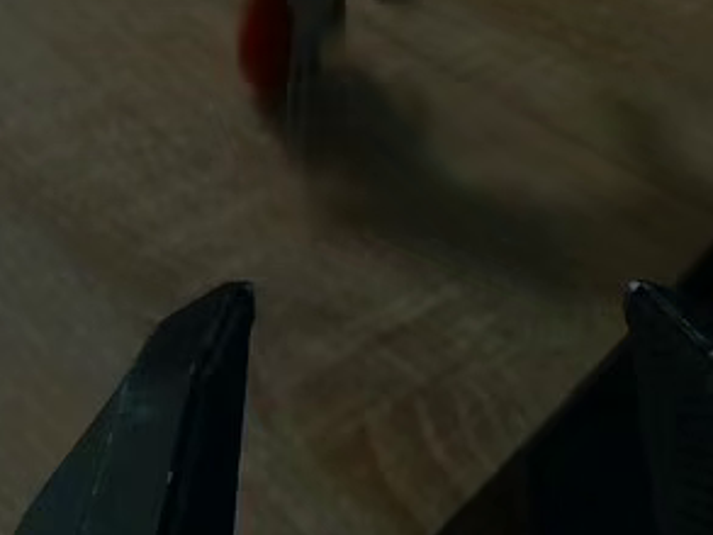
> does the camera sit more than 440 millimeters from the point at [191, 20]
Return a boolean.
false
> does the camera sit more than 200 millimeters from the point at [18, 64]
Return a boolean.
true
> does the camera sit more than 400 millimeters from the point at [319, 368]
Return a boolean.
false
